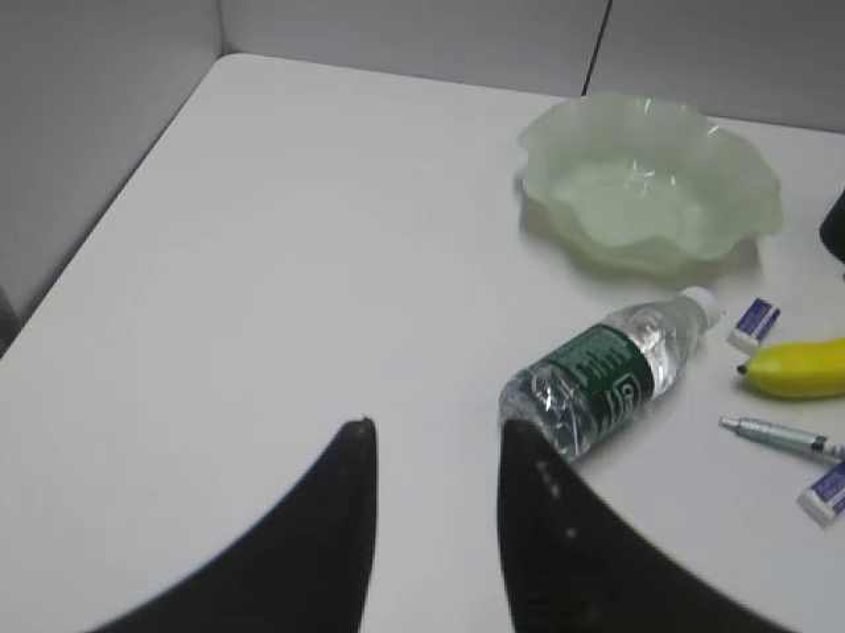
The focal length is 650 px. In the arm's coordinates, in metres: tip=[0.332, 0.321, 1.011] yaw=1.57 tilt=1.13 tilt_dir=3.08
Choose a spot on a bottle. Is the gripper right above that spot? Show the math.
Bottle: at (606, 375)
Where the gripper would land: below the image
Error right in the image ≈ 0.125 m
Error up in the image ≈ 0.164 m
Image right, in the arm's axes = (cos(yaw), sin(yaw)) = (cos(1.57), sin(1.57)) = (0.001, 1.000)
Image up, in the arm's axes = (-sin(yaw), cos(yaw)) = (-1.000, 0.001)
Move = error right × image right + error up × image up = 0.125 × (0.001, 1.000) + 0.164 × (-1.000, 0.001) = (-0.164, 0.125) m
Goal = tip + move = (0.332, 0.321) + (-0.164, 0.125) = (0.168, 0.446) m
Distance to move = √((-0.164)² + 0.125²) = 0.206 m
Lined up (within 0.02 m)? 0.206 ≥ 0.02, so no
